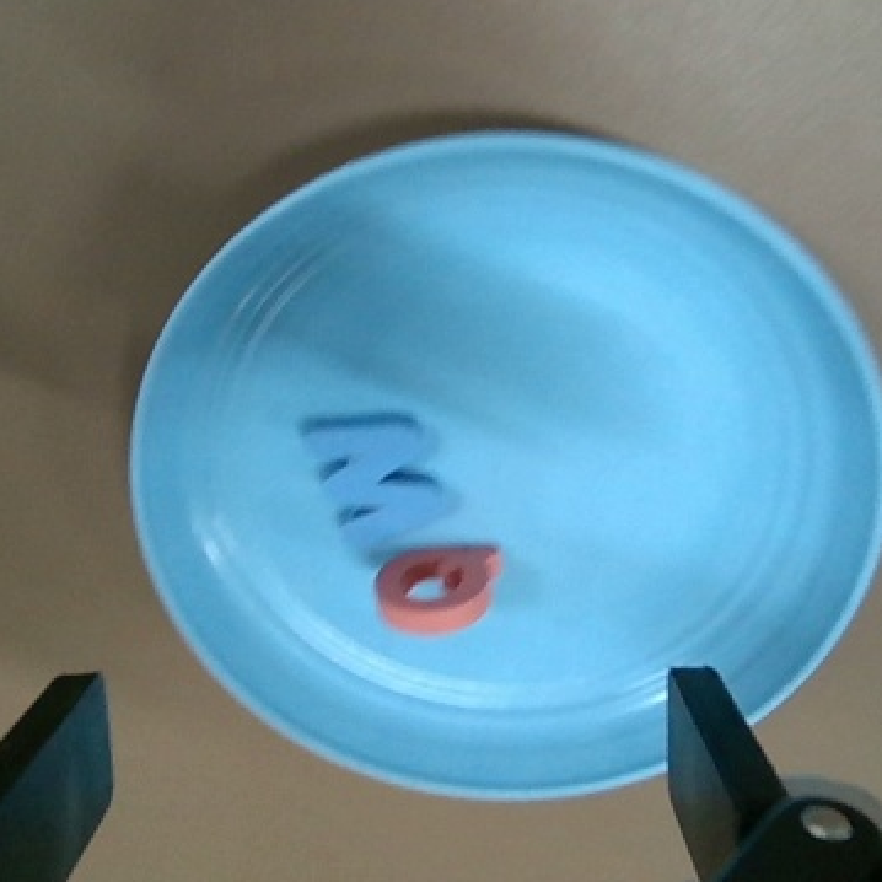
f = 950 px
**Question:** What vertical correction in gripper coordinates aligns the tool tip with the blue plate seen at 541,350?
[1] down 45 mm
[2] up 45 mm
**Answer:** [2]

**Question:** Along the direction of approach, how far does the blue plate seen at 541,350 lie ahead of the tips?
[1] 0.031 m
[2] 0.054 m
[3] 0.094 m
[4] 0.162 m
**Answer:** [3]

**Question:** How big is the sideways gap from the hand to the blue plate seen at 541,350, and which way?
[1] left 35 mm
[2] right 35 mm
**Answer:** [2]

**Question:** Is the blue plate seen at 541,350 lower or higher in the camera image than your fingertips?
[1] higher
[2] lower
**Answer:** [1]

